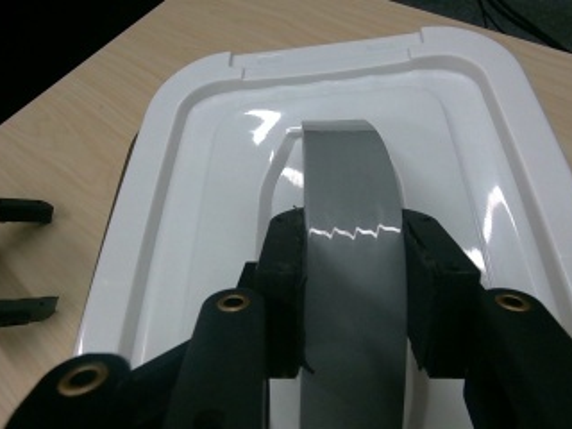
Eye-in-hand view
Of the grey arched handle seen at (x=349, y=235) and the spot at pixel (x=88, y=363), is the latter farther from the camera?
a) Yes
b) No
b
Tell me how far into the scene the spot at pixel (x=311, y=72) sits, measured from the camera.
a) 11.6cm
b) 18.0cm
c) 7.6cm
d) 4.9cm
b
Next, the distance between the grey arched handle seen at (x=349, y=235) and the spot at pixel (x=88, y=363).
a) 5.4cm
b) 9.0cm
a
